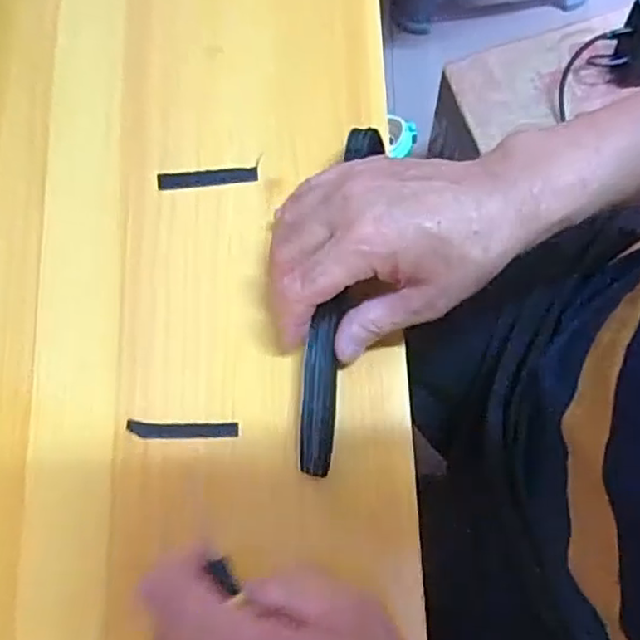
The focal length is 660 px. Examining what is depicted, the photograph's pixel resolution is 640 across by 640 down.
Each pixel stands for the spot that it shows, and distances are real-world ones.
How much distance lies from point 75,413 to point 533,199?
275 mm

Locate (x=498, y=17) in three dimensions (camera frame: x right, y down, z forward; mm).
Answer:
(276, -467, 1030)

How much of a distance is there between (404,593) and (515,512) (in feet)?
0.340

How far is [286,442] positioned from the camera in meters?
0.371

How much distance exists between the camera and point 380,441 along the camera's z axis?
0.379m

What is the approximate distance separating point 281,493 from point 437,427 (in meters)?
0.135

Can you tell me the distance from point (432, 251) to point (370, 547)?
162mm

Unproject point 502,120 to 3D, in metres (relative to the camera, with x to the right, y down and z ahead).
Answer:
(0.197, -0.214, 0.714)

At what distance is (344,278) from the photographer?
31.9 cm

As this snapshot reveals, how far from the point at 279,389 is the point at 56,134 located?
0.244m

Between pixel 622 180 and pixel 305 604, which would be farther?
pixel 622 180

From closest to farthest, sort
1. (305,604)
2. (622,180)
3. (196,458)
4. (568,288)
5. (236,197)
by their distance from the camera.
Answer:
(305,604) < (622,180) < (196,458) < (236,197) < (568,288)

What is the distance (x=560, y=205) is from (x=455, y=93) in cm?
45.0

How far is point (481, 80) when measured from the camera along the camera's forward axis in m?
0.727

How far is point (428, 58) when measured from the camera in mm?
1051

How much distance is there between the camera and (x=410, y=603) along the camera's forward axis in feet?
1.109

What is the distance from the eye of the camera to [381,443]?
0.378m

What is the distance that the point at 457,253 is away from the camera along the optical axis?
317mm

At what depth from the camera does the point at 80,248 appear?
426 millimetres

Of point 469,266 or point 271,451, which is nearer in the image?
point 469,266

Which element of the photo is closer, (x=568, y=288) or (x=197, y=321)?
(x=197, y=321)

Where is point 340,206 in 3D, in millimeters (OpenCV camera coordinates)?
(10, -55, 323)

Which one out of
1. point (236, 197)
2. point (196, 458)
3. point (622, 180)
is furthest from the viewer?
point (236, 197)
